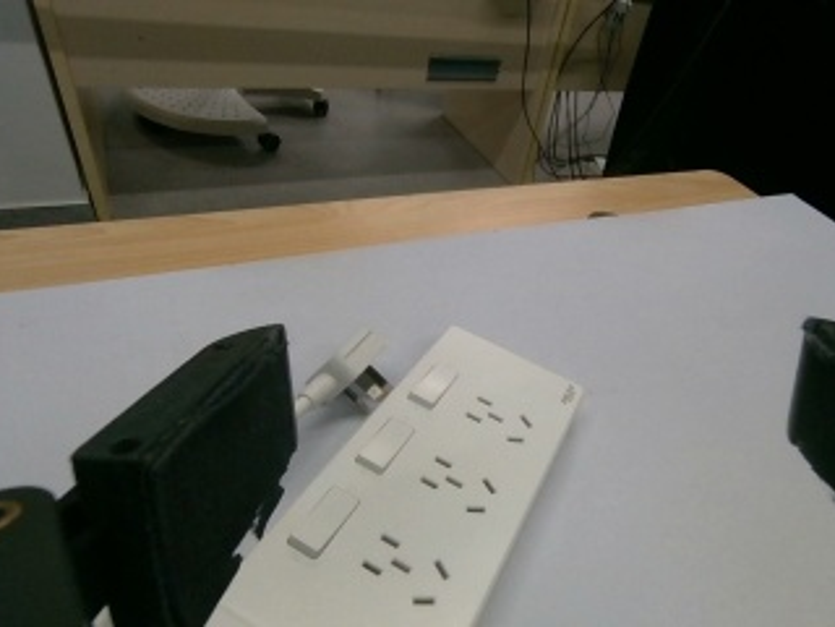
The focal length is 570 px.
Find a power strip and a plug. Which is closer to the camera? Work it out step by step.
Power strip: pixel (384, 549), depth ≈ 22.1 cm
Plug: pixel (345, 374), depth ≈ 27.8 cm
Depths: 22.1 < 27.8
Answer: power strip
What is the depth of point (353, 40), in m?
1.340
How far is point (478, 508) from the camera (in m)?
0.244
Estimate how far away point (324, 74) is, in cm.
136.0
